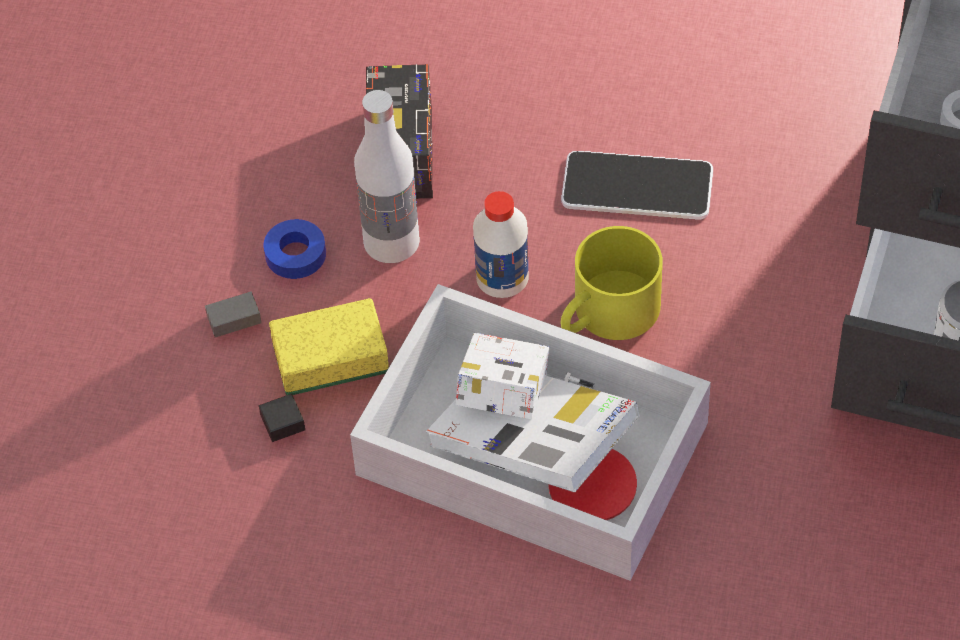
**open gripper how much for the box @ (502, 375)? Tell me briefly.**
About 0.08m.

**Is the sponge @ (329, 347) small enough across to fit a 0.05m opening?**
Nope

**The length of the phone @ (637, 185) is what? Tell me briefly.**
0.16m or so.

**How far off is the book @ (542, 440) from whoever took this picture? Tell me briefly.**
2.53m.

